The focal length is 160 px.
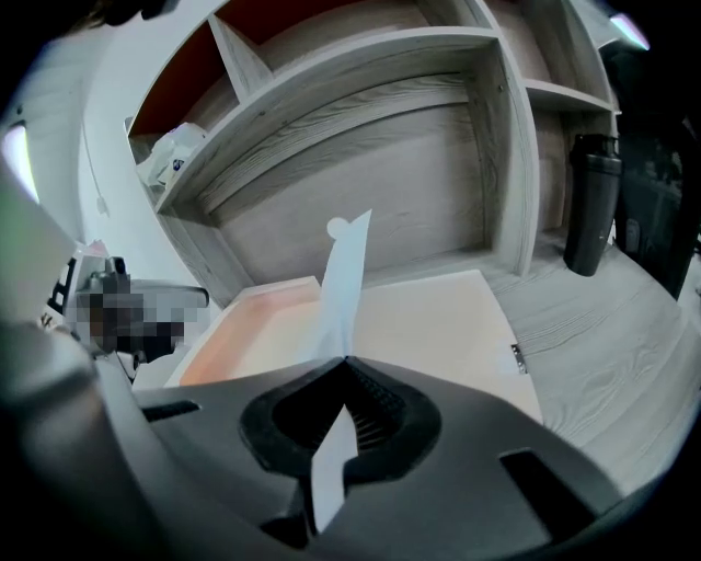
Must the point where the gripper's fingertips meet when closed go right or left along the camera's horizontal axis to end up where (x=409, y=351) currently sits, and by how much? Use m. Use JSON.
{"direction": "right", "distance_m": 0.082}

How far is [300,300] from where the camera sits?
1.144 ft

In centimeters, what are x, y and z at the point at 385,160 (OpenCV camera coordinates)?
(6.3, -20.3, 24.7)

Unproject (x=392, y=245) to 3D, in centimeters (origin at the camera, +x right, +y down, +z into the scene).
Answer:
(9.3, -6.8, 33.9)

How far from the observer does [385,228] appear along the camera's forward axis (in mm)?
321

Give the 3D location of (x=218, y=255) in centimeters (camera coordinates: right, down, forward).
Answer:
(-33.5, -5.8, 36.1)

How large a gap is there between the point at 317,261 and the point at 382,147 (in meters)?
0.27

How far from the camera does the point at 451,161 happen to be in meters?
0.23

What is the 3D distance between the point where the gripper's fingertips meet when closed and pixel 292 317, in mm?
251

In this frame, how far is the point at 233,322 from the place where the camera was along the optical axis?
0.31 meters

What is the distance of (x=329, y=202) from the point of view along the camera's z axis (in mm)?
305

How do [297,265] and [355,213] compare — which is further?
[297,265]

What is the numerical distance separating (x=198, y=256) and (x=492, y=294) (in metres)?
0.57

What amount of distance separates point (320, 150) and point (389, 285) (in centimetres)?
27.5

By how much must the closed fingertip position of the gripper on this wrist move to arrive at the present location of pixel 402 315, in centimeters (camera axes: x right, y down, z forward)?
(8.7, 0.1, 13.0)

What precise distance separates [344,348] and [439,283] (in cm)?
21.6

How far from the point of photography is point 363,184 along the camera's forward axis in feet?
0.91

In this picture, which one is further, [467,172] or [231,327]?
[231,327]

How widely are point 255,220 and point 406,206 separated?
0.33 metres

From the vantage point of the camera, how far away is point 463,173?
0.23 m

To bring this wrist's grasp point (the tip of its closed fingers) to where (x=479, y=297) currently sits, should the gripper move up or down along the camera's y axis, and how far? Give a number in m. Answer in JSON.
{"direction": "up", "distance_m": 0.025}

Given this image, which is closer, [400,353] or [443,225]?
[400,353]

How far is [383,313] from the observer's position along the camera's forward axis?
253mm

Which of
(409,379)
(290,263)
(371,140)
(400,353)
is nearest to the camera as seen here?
(409,379)

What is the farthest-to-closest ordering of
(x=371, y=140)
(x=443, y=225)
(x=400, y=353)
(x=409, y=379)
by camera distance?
(x=443, y=225), (x=371, y=140), (x=400, y=353), (x=409, y=379)

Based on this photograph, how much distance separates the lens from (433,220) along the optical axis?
11.61 inches

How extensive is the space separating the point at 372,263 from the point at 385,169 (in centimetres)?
19.4
